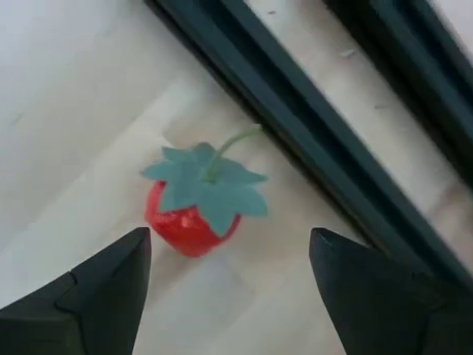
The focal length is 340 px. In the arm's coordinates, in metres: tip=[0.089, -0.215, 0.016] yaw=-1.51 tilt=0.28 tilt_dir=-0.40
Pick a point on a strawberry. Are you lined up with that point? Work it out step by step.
Strawberry: at (201, 197)
Going straight down, the gripper lands at: (223, 223)
Offset right in the picture ~ -0.012 m
Offset up in the picture ~ 0.015 m
Picture right, in the arm's axes = (cos(yaw), sin(yaw)) = (cos(-1.51), sin(-1.51)) = (0.061, -0.998)
Picture up, in the arm's axes = (-sin(yaw), cos(yaw)) = (0.998, 0.061)
Move = offset right * picture right + offset up * picture up = -0.012 * (0.061, -0.998) + 0.015 * (0.998, 0.061) = (0.014, 0.013) m
Target = tip + move = (0.089, -0.215) + (0.014, 0.013) = (0.103, -0.202) m
Length of the move = sqrt(0.014**2 + 0.013**2) = 0.019 m
Lined up (within 0.02 m)? 0.019 < 0.02, so yes
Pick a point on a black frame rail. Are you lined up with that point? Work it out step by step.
Black frame rail: at (397, 29)
Going straight down, the gripper lands at: (223, 223)
Offset right in the picture ~ 0.064 m
Offset up in the picture ~ 0.076 m
Picture right, in the arm's axes = (cos(yaw), sin(yaw)) = (cos(-1.51), sin(-1.51)) = (0.061, -0.998)
Picture up, in the arm's axes = (-sin(yaw), cos(yaw)) = (0.998, 0.061)
Move = offset right * picture right + offset up * picture up = 0.064 * (0.061, -0.998) + 0.076 * (0.998, 0.061) = (0.080, -0.059) m
Target = tip + move = (0.089, -0.215) + (0.080, -0.059) = (0.169, -0.274) m
Length of the move = sqrt(0.080**2 + (-0.059)**2) = 0.099 m
Lined up (within 0.02 m)? 0.099 >= 0.02, so no
